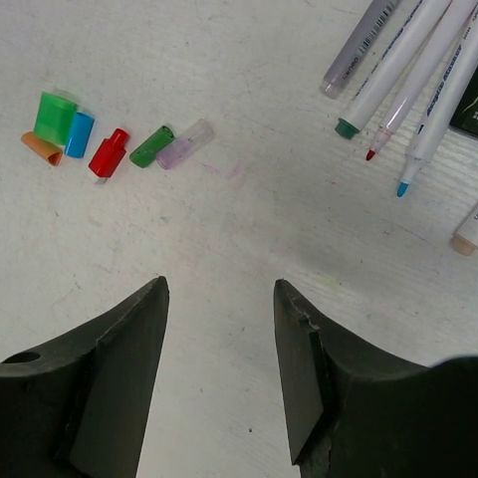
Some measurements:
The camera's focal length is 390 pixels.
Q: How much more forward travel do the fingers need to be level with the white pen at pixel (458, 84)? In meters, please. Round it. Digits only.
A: 0.09
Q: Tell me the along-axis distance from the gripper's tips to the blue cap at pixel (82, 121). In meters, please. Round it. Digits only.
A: 0.15
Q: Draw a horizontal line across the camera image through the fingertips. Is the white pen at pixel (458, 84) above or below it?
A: above
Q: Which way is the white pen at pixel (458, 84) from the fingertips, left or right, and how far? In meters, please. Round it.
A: right: 0.11
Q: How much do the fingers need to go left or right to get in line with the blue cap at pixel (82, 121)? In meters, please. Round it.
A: left: 0.10
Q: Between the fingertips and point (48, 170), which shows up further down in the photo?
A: the fingertips
